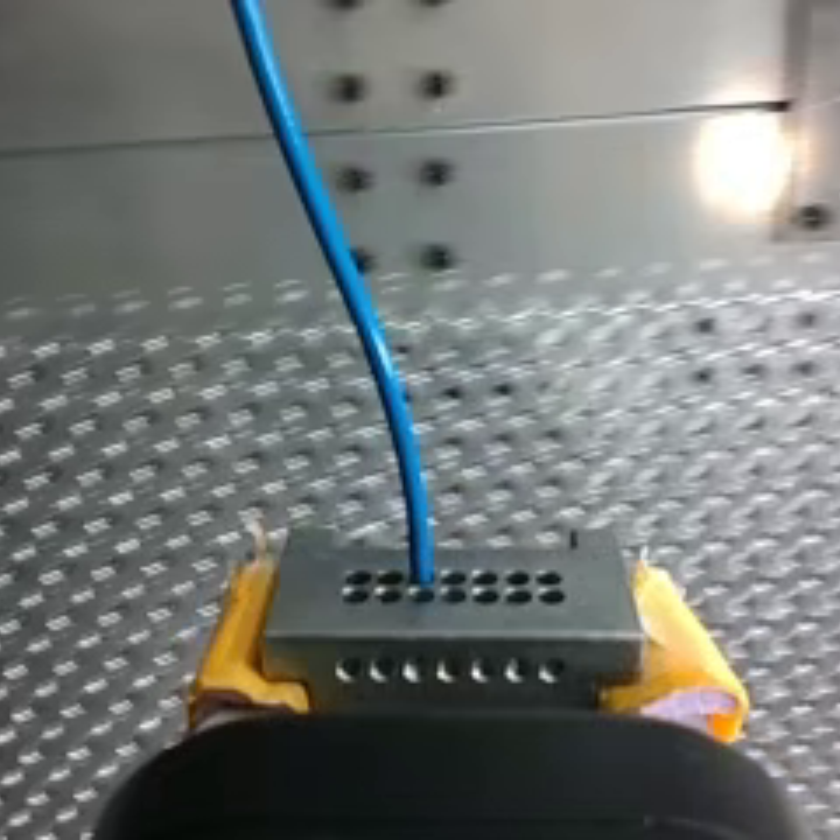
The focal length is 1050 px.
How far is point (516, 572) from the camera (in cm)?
12.5
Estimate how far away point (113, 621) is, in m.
0.433
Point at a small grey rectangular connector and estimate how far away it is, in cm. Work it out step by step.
Pixel: (512, 638)
Endpoints: (267, 619), (635, 619)
Span in the image = 635 - 267 = 368 px
Real span ~ 4.1 cm
Distance from the camera = focal length * real span / span in the image = 1050 * 4.1 / 368 = 11.7 cm
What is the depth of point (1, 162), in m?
0.379
